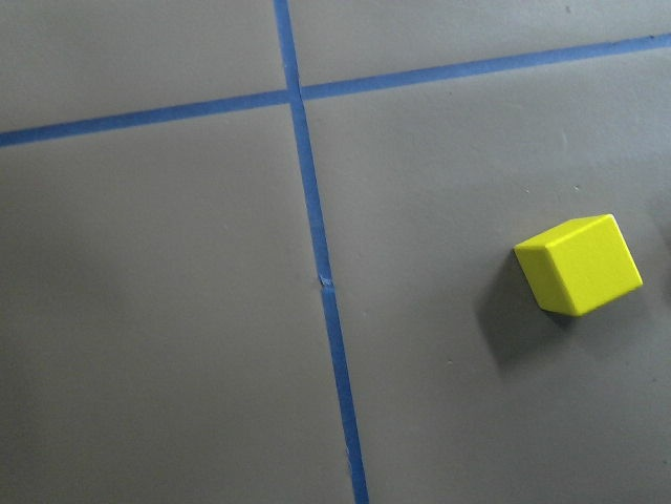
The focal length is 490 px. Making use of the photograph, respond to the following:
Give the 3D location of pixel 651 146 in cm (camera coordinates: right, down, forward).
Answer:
(23.1, -7.9, 35.5)

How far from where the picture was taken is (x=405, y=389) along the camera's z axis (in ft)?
1.123

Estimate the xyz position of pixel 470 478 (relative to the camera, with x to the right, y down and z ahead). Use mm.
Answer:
(95, 158, 344)

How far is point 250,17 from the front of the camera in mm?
340

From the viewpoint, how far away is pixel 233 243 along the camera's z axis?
337 millimetres

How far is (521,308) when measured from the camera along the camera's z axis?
13.70 inches

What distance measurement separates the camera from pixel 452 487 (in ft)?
1.125

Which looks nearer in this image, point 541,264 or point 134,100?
point 541,264

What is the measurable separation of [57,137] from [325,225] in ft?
0.631

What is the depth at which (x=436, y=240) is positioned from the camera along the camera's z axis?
345mm

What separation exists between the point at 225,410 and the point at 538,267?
0.230m

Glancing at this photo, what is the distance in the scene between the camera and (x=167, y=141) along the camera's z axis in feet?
1.101

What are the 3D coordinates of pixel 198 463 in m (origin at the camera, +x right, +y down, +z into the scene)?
(-0.094, 0.142, 0.333)

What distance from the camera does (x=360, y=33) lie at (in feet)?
1.130

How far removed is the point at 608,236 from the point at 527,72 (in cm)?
13.3

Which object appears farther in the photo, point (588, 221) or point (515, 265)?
point (515, 265)

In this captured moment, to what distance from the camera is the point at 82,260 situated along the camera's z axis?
0.331 m

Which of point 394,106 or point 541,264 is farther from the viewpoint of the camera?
point 394,106

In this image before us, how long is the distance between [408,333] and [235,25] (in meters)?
0.246

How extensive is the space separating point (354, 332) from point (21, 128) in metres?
0.267

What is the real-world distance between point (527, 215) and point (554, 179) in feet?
0.108
